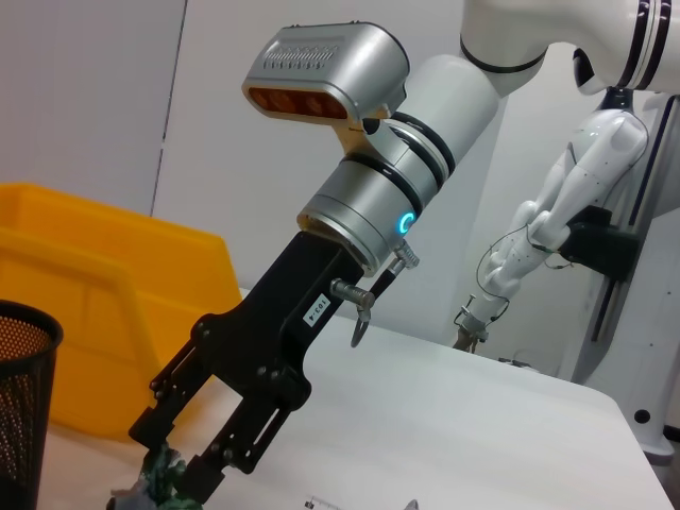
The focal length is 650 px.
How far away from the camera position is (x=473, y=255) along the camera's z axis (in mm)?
2600

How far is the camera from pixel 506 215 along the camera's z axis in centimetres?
255.1

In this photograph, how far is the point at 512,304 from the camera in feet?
8.110

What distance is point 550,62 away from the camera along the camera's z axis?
2.420 meters

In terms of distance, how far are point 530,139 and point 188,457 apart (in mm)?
2299

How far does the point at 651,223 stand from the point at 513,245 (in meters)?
0.394

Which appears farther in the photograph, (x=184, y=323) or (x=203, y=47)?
(x=203, y=47)

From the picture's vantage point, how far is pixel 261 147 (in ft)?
2.699

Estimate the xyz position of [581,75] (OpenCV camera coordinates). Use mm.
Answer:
(773, -566, 2028)

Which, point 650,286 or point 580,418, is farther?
point 650,286

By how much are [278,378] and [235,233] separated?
0.555m

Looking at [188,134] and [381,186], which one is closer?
[381,186]

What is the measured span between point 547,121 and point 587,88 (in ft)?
1.389

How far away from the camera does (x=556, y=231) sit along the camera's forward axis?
6.282 feet

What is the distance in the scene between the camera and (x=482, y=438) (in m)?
0.558

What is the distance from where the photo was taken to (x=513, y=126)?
249.0 cm

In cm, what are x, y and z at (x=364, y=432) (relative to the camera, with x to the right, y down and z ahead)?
(2.6, 14.0, 51.9)

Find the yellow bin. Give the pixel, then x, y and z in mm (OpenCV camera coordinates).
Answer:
[97,288], at (-143, 19, 396)
